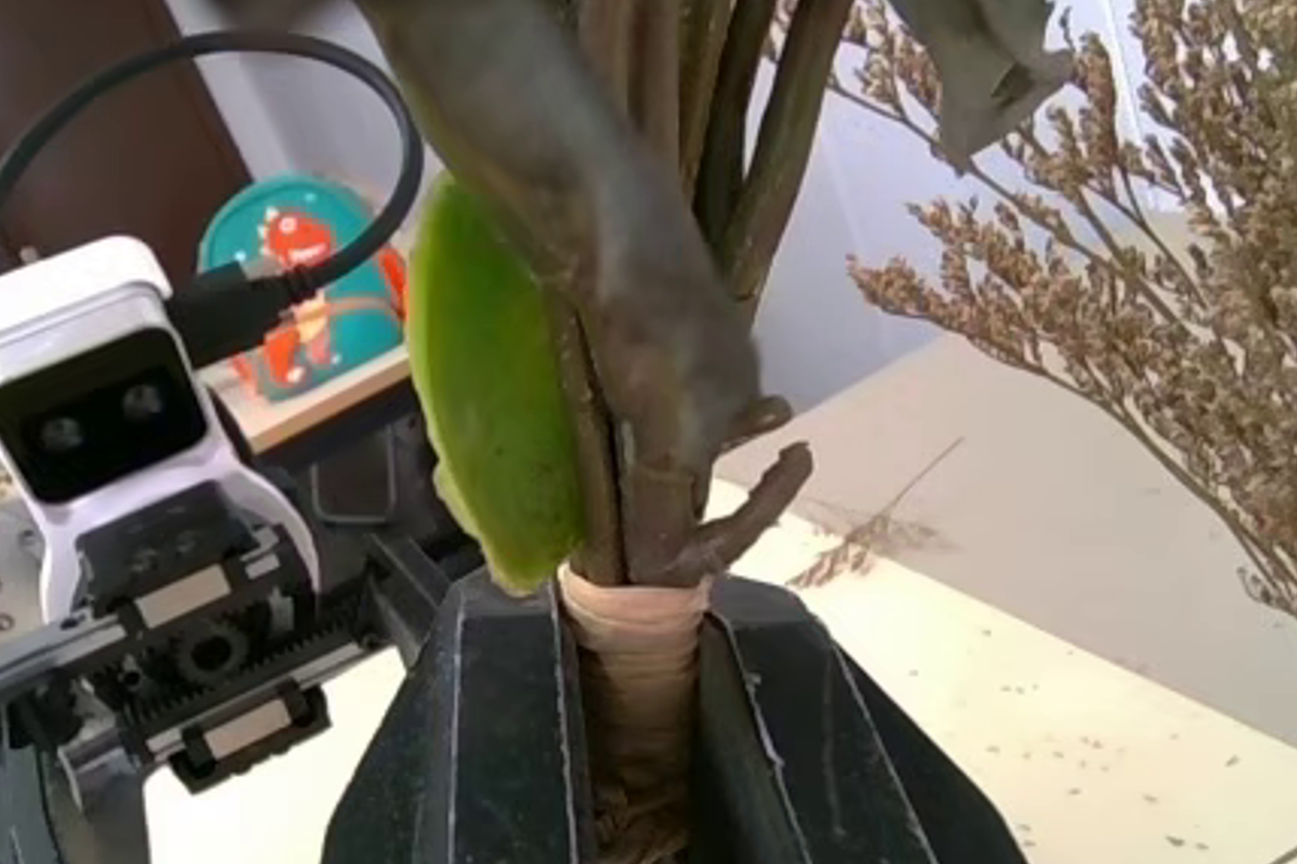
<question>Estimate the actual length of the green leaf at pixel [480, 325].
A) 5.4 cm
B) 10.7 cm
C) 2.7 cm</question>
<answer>C) 2.7 cm</answer>
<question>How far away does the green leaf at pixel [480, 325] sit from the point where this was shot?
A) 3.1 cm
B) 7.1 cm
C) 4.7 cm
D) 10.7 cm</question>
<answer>B) 7.1 cm</answer>
